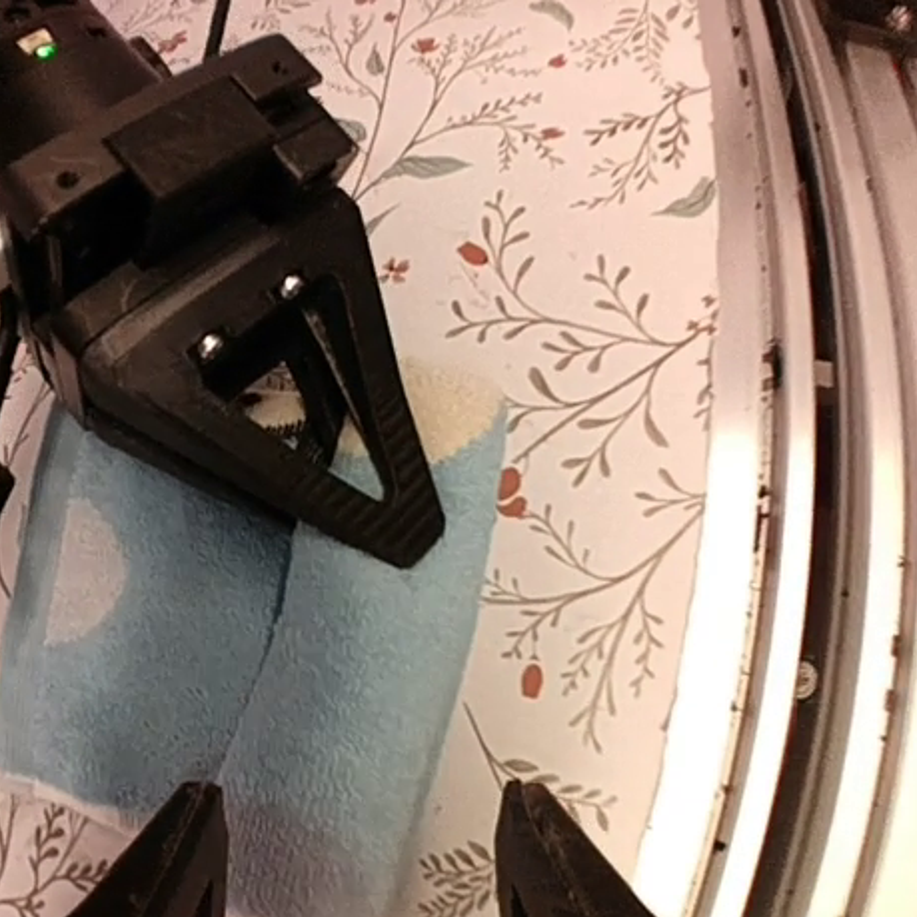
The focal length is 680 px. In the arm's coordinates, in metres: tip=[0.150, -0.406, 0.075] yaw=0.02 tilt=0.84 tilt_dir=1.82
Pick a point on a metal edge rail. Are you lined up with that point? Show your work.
Metal edge rail: at (692, 774)
Spot straight below the gripper: (420, 781)
Gap right in the image ≈ 0.065 m
Gap up in the image ≈ -0.004 m
Image right, in the arm's axes = (cos(yaw), sin(yaw)) = (cos(0.02), sin(0.02)) = (1.000, 0.020)
Image up, in the arm's axes = (-sin(yaw), cos(yaw)) = (-0.020, 1.000)
Move = gap right × image right + gap up × image up = 0.065 × (1.000, 0.020) + (-0.004) × (-0.020, 1.000) = (0.065, -0.003) m
New position = tip + move = (0.150, -0.406) + (0.065, -0.003) = (0.215, -0.409) m
Length of the move = √(0.065² + (-0.003)²) = 0.065 m
Lined up (within 0.02 m)? 0.065 ≥ 0.02, so no
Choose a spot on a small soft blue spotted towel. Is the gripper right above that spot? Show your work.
Small soft blue spotted towel: at (194, 638)
Spot straight below the gripper: (420, 781)
Gap right in the image ≈ -0.058 m
Gap up in the image ≈ 0.034 m
Image right, in the arm's axes = (cos(yaw), sin(yaw)) = (cos(0.02), sin(0.02)) = (1.000, 0.020)
Image up, in the arm's axes = (-sin(yaw), cos(yaw)) = (-0.020, 1.000)
Move = gap right × image right + gap up × image up = -0.058 × (1.000, 0.020) + 0.034 × (-0.020, 1.000) = (-0.059, 0.033) m
New position = tip + move = (0.150, -0.406) + (-0.059, 0.033) = (0.091, -0.373) m
Length of the move = √((-0.059)² + 0.033²) = 0.068 m
Lined up (within 0.02 m)? 0.068 ≥ 0.02, so no
